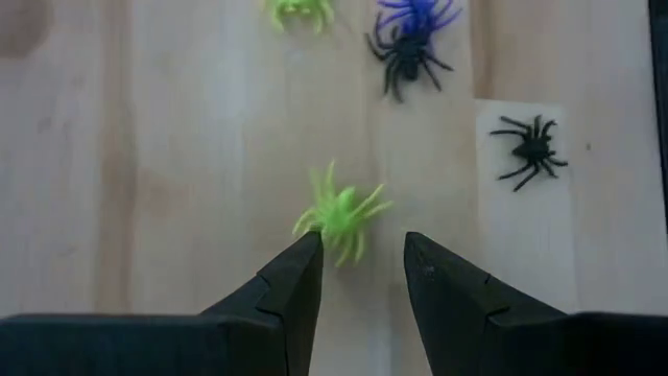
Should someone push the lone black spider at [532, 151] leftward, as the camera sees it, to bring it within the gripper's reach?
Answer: yes
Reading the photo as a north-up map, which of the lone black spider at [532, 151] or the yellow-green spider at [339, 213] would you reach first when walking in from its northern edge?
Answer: the lone black spider
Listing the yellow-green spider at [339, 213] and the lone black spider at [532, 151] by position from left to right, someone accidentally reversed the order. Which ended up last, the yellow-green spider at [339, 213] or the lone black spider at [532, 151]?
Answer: the yellow-green spider
